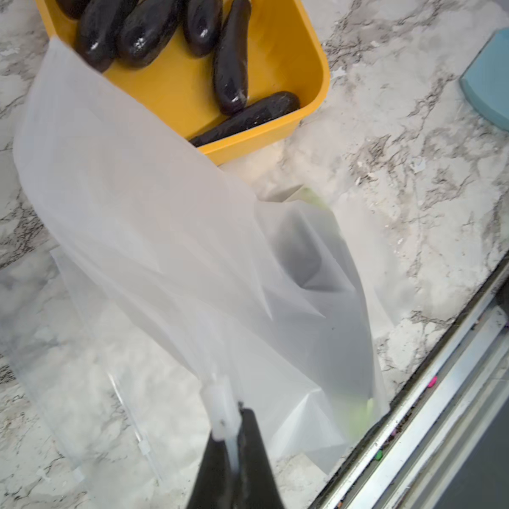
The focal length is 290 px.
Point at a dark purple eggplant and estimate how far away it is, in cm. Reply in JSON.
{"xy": [205, 20], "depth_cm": 32.7}
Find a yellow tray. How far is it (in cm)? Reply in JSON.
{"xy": [284, 51], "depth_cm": 34.8}
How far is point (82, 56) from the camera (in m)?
0.302
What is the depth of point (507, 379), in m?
0.340
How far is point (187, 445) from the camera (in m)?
0.288
